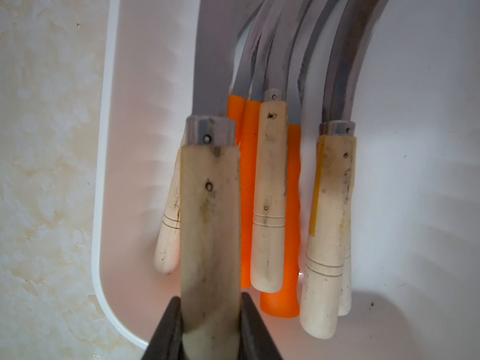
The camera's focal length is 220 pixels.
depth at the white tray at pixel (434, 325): 14.6 cm.
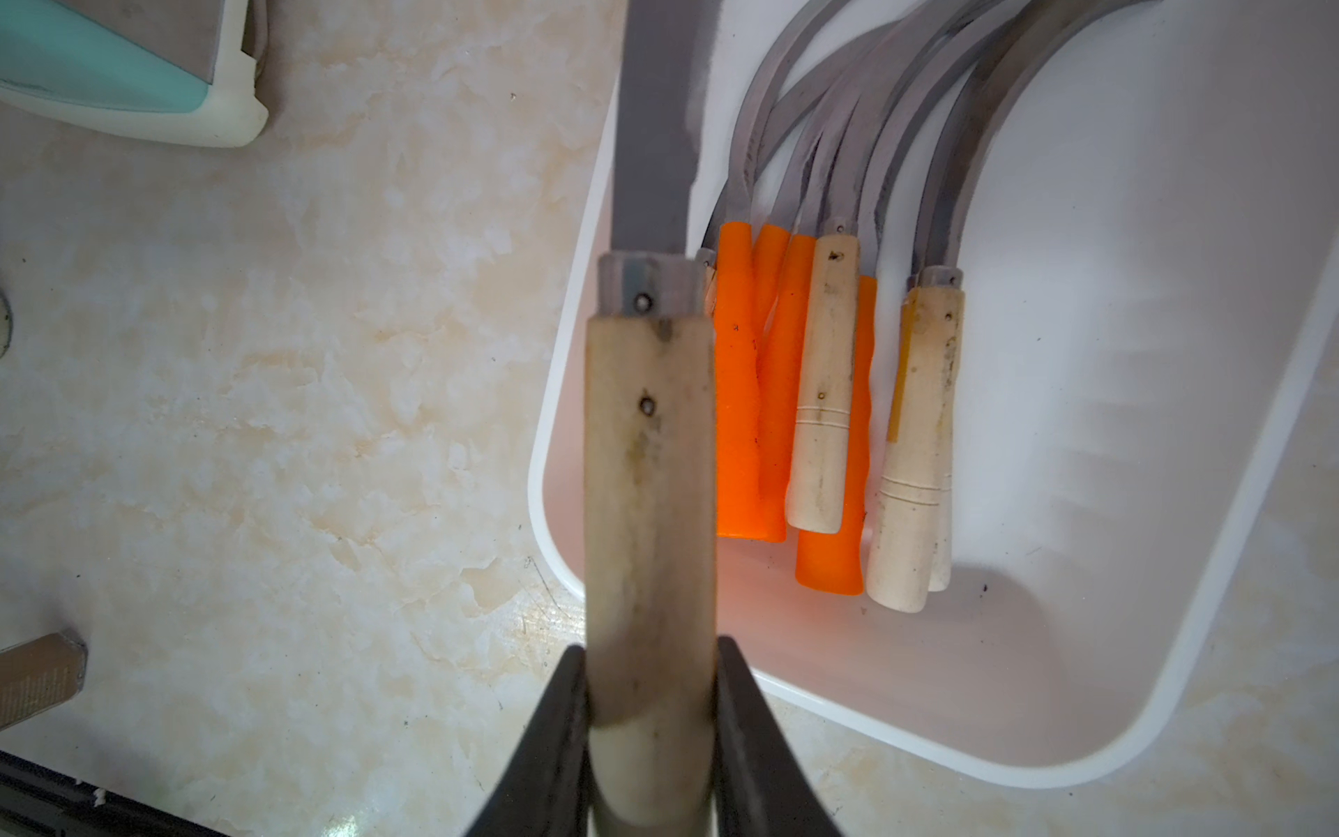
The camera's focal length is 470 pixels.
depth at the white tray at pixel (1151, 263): 20.4 cm.
